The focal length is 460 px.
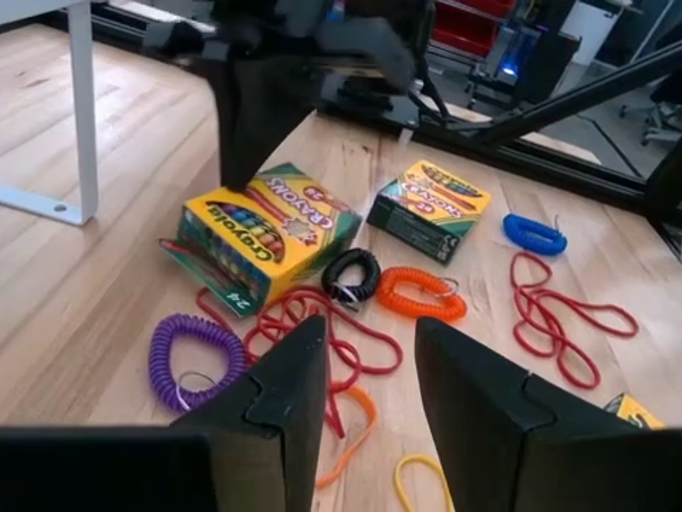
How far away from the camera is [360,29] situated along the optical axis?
22.0 centimetres

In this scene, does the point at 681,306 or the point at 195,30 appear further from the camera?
the point at 681,306

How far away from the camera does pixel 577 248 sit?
43.4 centimetres

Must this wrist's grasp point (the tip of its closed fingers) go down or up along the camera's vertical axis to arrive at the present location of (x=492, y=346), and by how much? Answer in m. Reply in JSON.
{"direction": "down", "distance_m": 0.037}

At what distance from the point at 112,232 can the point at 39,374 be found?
0.341 feet

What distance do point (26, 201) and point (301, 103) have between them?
0.177 meters

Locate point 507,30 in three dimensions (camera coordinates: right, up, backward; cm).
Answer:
(115.9, 156.6, -321.3)

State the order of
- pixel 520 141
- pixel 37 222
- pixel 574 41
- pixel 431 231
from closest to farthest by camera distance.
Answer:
pixel 37 222 < pixel 431 231 < pixel 520 141 < pixel 574 41

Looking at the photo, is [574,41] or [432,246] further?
[574,41]

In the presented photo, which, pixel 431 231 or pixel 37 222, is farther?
pixel 431 231

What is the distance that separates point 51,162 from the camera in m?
0.310

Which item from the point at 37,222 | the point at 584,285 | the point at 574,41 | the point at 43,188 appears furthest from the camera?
the point at 574,41

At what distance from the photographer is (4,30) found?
0.452 m

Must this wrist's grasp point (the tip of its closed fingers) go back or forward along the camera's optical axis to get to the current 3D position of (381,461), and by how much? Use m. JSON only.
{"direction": "forward", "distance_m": 0.100}

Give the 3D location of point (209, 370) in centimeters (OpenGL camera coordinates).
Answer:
(-6.4, -5.6, -22.2)

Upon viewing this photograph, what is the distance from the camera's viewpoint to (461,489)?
8.1 cm

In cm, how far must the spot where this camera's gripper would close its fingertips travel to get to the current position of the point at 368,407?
13.1

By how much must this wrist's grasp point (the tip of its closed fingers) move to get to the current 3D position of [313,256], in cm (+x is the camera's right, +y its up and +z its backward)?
(-2.4, 2.0, -16.2)

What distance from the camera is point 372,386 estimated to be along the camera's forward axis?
0.794 ft

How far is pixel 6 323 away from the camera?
21.0cm

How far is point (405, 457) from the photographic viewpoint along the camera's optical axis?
0.704ft

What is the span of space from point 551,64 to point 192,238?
11.729ft

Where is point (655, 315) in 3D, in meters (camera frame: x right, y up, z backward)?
(0.259, -0.049, -0.379)

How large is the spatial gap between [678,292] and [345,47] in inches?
15.32

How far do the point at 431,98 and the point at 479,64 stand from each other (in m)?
3.188

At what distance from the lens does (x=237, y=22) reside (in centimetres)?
26.0

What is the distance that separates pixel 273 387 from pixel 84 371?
172mm
